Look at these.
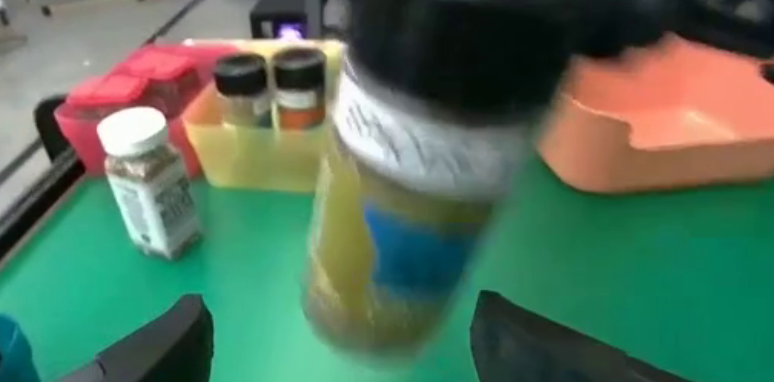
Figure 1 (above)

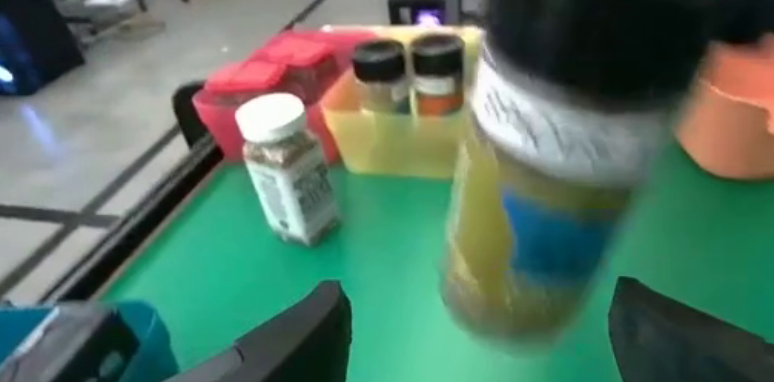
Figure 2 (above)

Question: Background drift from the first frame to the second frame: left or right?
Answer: right

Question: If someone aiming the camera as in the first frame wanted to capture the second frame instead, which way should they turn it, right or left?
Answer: left

